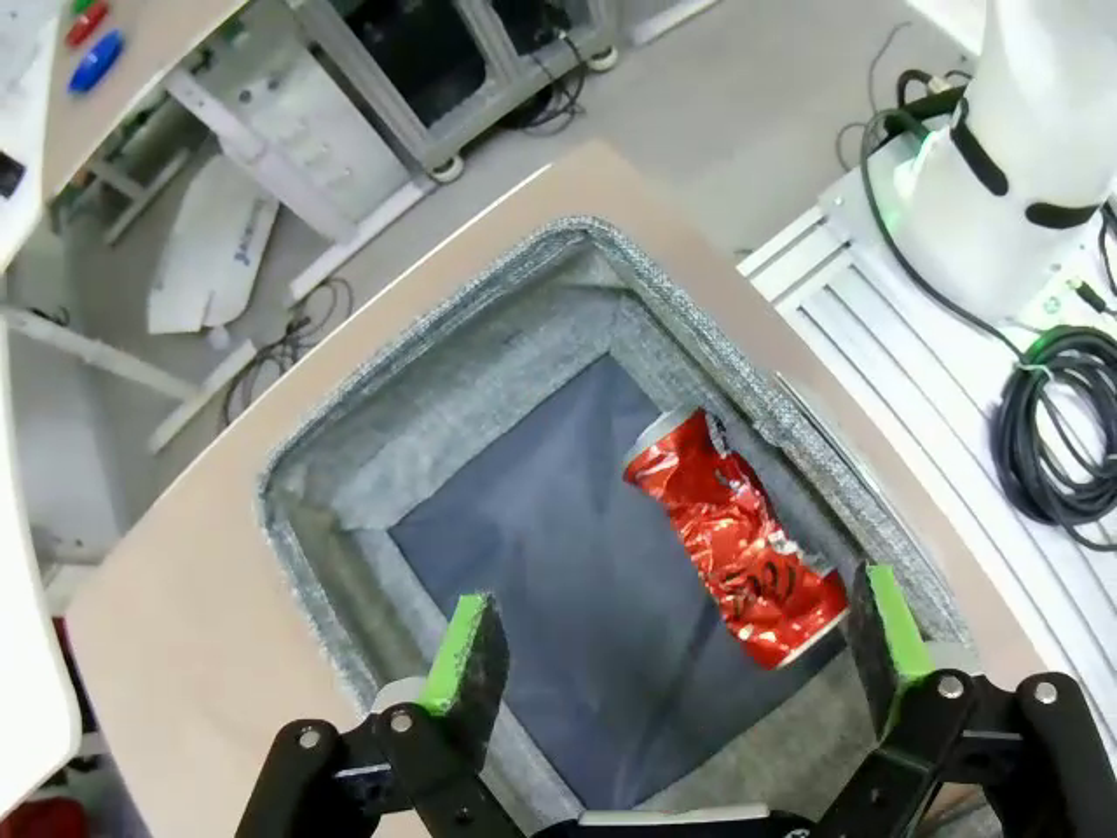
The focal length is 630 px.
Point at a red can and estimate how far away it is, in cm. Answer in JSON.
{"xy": [732, 543], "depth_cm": 26.9}
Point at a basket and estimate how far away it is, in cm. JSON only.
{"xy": [437, 395], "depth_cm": 33.7}
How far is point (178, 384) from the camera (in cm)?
144.6
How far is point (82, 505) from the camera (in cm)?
142.7
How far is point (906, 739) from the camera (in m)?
0.074
